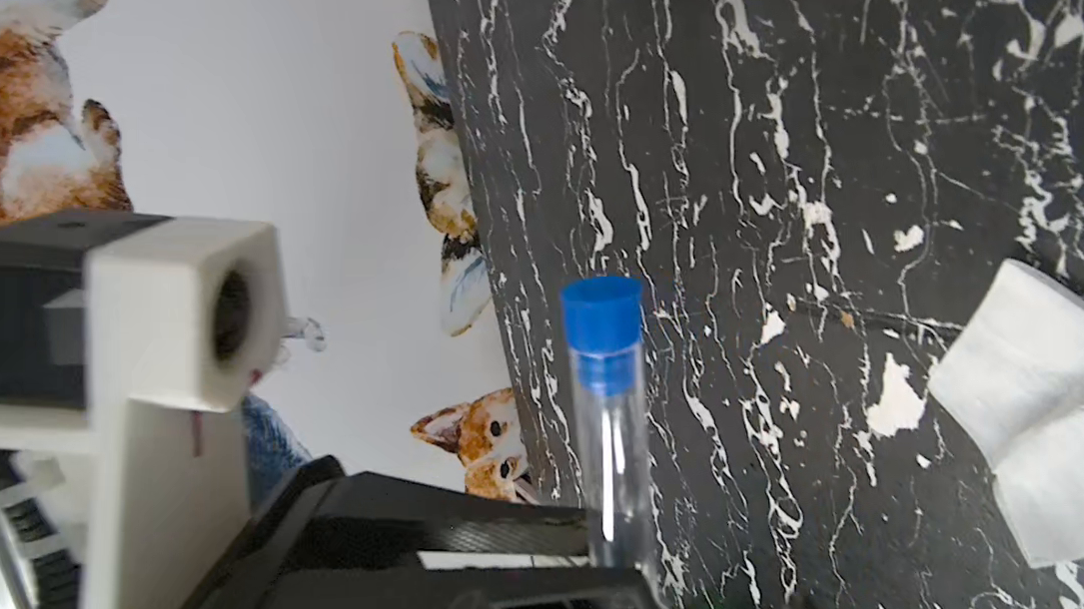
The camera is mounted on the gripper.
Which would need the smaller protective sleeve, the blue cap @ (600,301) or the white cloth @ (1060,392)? the blue cap
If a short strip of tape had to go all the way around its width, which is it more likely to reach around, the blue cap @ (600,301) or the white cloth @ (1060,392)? the blue cap
